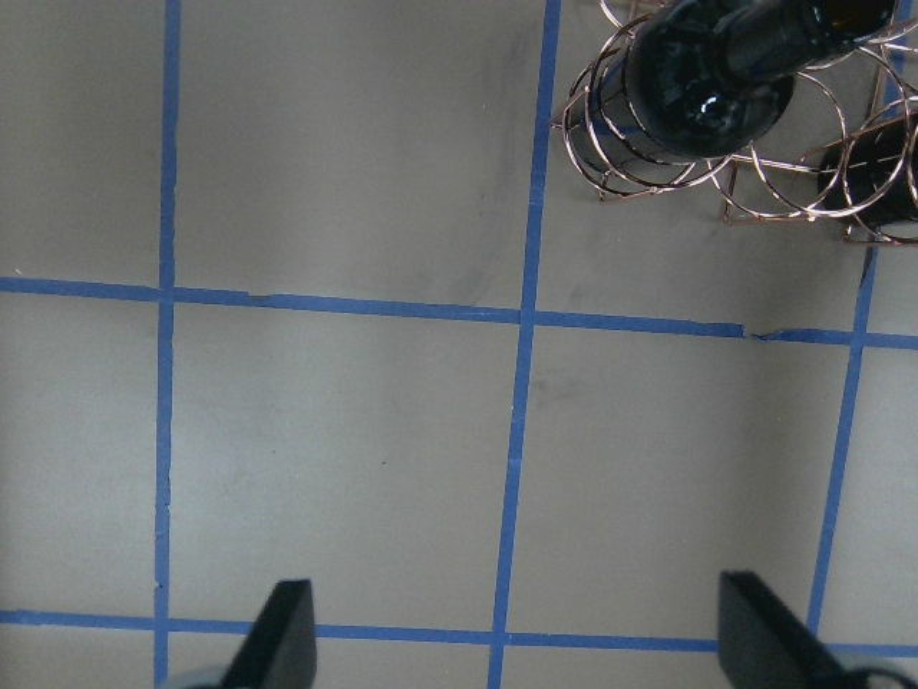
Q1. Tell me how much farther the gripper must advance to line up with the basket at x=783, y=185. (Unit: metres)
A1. 0.304 metres.

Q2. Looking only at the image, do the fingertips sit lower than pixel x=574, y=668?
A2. No.

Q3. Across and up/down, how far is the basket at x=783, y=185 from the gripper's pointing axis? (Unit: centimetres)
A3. Right 20.6 centimetres / up 13.9 centimetres.

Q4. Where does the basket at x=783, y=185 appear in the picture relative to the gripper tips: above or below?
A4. Above.

